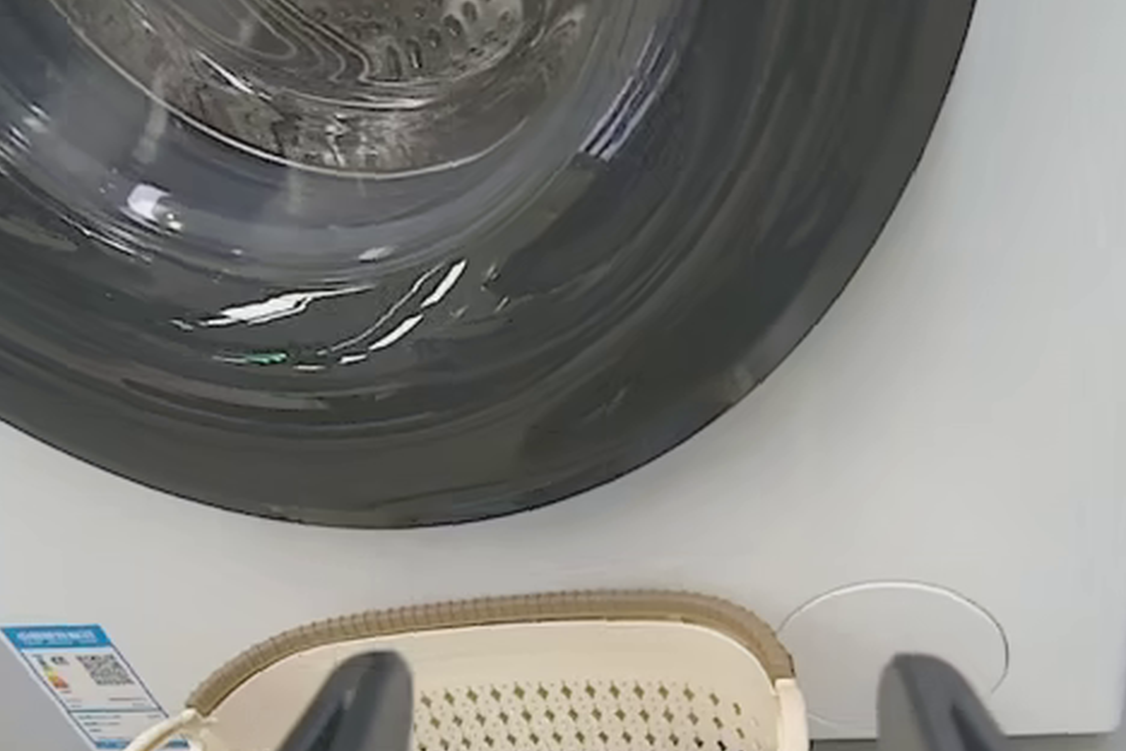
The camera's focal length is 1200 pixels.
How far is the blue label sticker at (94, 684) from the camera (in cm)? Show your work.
Physical span ~ 7.9 cm
Edges: (47, 627), (136, 735)
Span in pixels = sqrt((136 - 47)**2 + (735 - 627)**2) = 140 px
Distance from the camera = focal length * physical span / span in pixels = 1200 * 7.9 / 140 = 67.7 cm
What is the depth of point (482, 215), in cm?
43.1
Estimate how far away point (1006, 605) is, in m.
0.507
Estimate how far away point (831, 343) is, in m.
0.435
